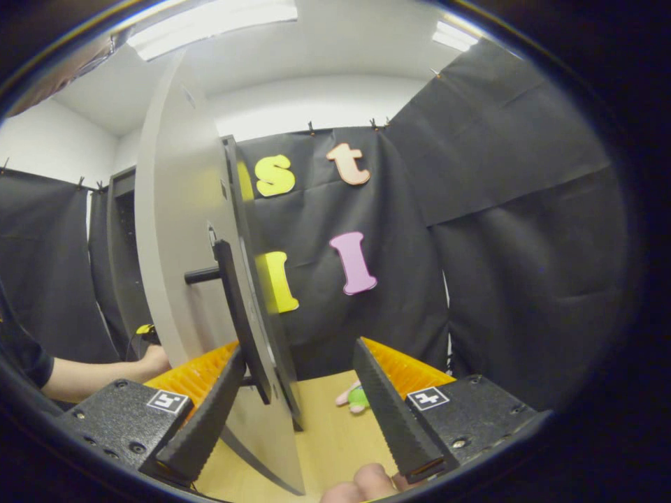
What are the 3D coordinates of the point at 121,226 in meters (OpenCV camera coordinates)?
(-0.559, -0.083, 0.389)

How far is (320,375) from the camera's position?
892 mm

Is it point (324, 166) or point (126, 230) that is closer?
point (126, 230)

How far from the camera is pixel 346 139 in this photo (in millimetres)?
1105

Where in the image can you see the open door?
(180, 244)

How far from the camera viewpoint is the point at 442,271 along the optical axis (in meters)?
1.001

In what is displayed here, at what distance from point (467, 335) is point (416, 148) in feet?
3.335

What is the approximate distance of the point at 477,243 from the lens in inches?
30.42

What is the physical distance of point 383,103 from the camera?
4.067 ft

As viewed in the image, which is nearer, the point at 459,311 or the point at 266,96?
the point at 459,311

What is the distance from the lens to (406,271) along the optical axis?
3.272 ft

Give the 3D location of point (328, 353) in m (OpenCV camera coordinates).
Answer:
(-0.015, 0.519, 0.917)

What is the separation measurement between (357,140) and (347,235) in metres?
0.625

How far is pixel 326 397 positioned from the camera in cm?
59.8

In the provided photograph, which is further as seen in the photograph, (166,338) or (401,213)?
(401,213)

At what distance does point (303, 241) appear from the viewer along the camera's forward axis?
3.325ft

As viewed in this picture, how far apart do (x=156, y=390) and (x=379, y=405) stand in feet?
0.338

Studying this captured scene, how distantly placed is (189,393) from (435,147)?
108.7cm
